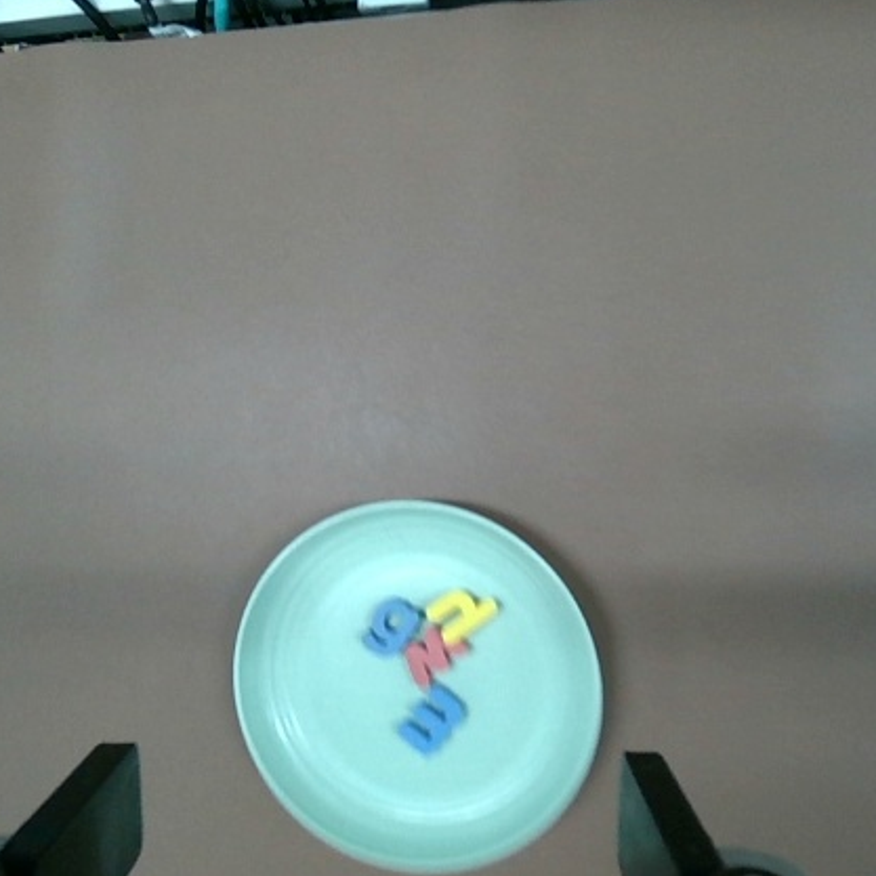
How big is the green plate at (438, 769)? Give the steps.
Actual span ≈ 20.0 cm
Opposite edges: (333, 518), (503, 856)
Span in the image = √((503 - 333)² + (856 - 518)²) = 378 px
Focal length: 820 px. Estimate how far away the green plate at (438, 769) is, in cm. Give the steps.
Depth = focal length × actual span / span in the image = 820 × 20.0 / 378 = 43.4 cm
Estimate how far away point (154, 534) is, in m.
0.48
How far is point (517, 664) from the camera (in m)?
0.44
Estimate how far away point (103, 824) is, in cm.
13.3
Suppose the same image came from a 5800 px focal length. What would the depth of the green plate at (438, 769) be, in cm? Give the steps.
Depth = focal length × actual span / span in the image = 5800 × 20.0 / 378 = 306.9 cm
